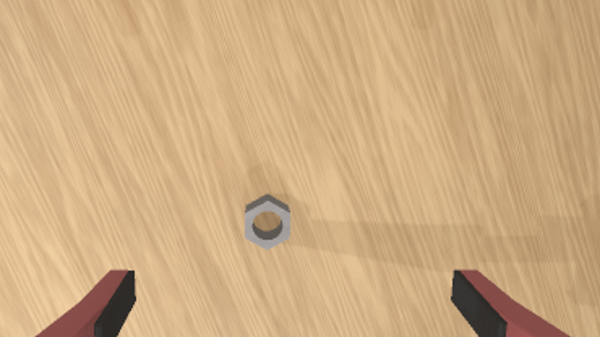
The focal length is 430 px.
Question: Vertically, in the gripper's view, how far is the point at (x=57, y=93) from the jaws' center line? Roughly is fine.
Answer: About 6 centimeters up.

Question: Along the approach vector, what's the offset from the TCP to the nut? Roughly is fine.
Answer: Around 5 centimeters to go.

Question: What's the remaining forward stroke to the point at (x=57, y=93)? Roughly is fine.
Answer: The point at (x=57, y=93): 5 centimeters.

Question: Relative to my fingertips, how far to the side is the point at (x=57, y=93)? Roughly is fine.
Answer: Maybe 10 centimeters to the left.

